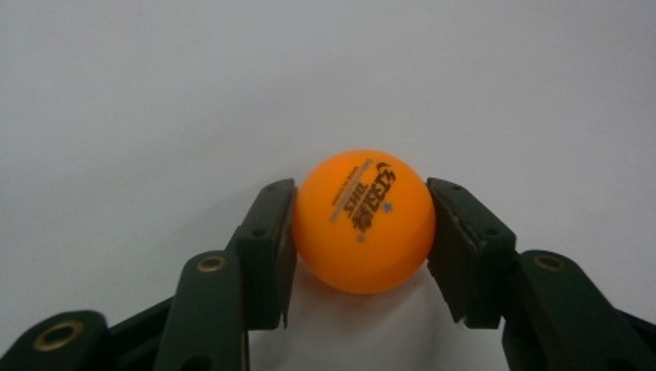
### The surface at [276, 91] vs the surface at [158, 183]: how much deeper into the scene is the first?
About 2.8 centimetres further away.

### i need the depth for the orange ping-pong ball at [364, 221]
7.1 centimetres or so.

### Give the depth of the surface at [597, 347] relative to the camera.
Around 4.7 centimetres.

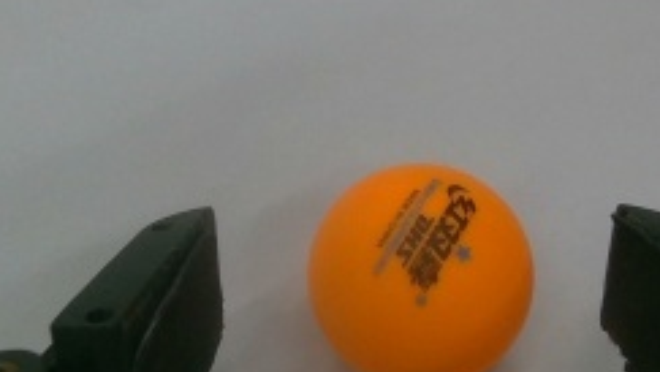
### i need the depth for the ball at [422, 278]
8.7 centimetres or so.

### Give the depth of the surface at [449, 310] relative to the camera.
Around 8.8 centimetres.

